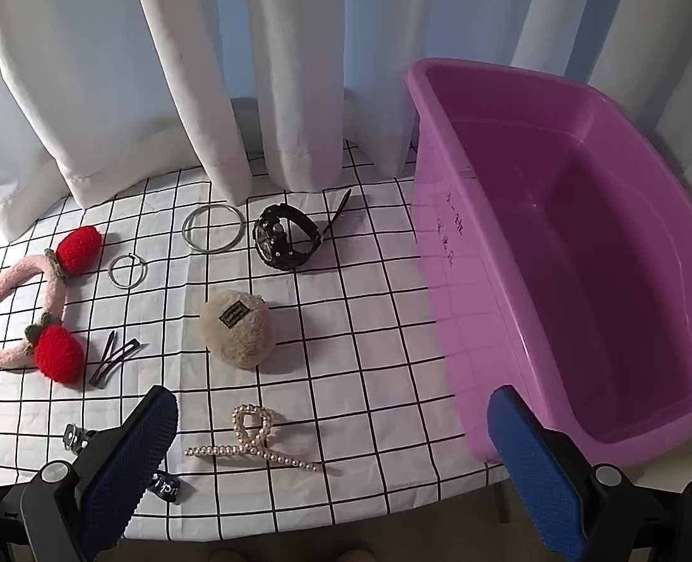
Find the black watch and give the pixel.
(283, 237)

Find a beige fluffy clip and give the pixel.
(236, 327)

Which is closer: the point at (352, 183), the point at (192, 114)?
the point at (192, 114)

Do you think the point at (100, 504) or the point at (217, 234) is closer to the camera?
the point at (100, 504)

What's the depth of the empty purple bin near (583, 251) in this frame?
~410 mm

